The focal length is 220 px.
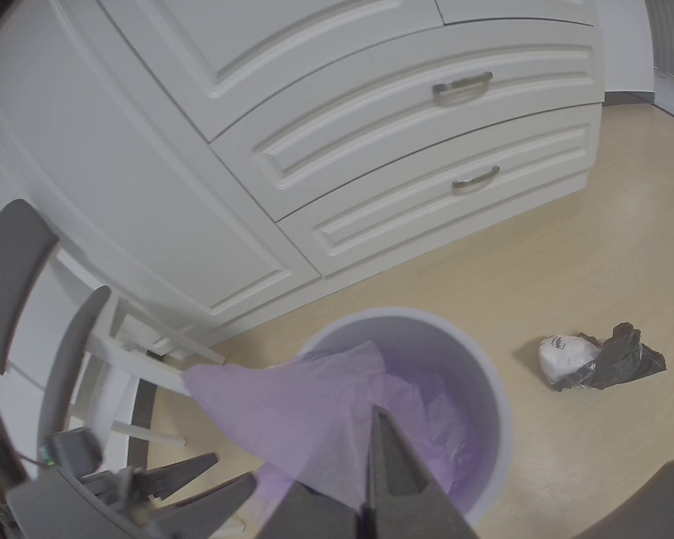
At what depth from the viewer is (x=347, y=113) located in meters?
0.308

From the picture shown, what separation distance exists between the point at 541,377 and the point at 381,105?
1.684 feet

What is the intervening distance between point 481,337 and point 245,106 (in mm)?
554

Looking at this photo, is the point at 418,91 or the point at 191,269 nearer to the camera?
the point at 418,91

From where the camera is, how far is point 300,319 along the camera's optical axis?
0.618 meters

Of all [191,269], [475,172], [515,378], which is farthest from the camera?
[191,269]

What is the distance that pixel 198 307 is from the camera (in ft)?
1.911

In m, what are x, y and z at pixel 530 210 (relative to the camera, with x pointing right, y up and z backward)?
(0.503, 0.171, -0.457)

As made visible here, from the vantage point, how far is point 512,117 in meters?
0.296

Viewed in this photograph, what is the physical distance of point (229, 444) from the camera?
46.1cm

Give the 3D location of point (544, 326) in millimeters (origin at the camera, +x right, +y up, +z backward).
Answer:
(380, -96, -300)

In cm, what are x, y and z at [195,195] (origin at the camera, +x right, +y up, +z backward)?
(-25.9, 13.9, -36.9)

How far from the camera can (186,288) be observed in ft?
1.729

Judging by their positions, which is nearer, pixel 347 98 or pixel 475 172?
pixel 347 98

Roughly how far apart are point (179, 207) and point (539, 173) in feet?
2.512

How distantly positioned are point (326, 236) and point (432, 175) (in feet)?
0.807

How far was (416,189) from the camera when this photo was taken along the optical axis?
1.346 feet

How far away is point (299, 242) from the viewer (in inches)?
18.59

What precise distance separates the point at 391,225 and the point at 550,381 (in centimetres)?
41.6

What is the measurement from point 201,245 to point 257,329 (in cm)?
33.9

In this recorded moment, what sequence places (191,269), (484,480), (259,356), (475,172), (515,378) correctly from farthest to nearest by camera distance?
(259,356), (191,269), (475,172), (515,378), (484,480)

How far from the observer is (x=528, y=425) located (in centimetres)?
22.3

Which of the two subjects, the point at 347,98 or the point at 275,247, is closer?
the point at 347,98
